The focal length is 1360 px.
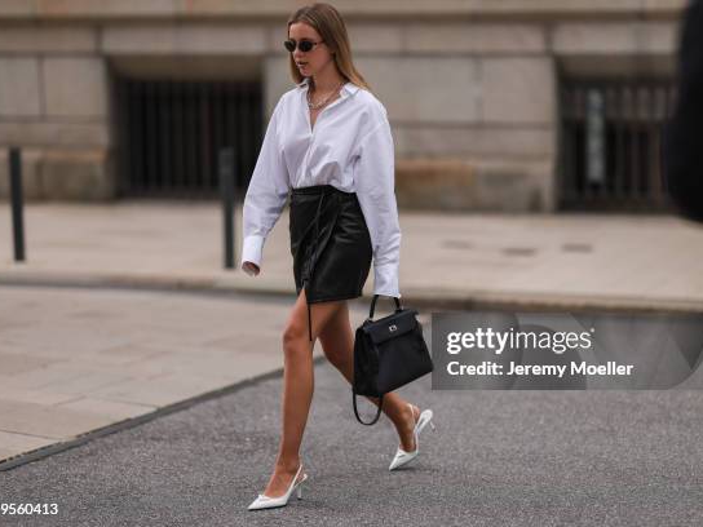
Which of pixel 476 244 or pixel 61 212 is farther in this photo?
pixel 61 212

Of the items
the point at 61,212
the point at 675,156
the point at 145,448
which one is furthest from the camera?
the point at 61,212

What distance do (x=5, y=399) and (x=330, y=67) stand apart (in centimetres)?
263

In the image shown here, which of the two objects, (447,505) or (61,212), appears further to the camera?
(61,212)

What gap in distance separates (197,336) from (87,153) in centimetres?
844

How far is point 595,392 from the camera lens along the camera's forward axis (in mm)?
6863

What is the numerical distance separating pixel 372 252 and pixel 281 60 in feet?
36.0

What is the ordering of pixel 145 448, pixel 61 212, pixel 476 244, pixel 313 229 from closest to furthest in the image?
pixel 313 229, pixel 145 448, pixel 476 244, pixel 61 212

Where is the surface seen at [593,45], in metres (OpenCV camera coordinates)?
(2.60, -2.34, 14.58)

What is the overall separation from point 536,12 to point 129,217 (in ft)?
16.1

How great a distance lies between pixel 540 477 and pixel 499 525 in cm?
67

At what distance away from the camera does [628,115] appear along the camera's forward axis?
15113 mm

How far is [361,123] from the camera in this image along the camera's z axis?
4.71 metres

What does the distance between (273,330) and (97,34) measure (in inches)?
330

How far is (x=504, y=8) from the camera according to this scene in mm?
14638

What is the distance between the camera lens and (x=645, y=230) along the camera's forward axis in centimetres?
1336

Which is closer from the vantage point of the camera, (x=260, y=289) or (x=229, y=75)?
(x=260, y=289)

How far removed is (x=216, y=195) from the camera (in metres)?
16.6

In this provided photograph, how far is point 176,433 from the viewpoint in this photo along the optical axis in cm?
597

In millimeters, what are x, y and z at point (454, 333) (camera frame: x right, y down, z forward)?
(394, 270, 5220)

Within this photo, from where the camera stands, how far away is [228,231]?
10.8 meters

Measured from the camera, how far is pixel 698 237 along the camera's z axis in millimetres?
12752

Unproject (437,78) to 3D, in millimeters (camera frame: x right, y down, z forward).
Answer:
(951, -2052, 15057)
